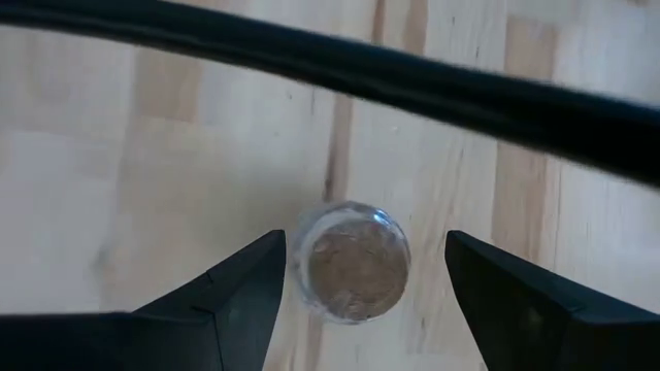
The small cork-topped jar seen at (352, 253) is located 0.5 inches from the end effector's fingertips.
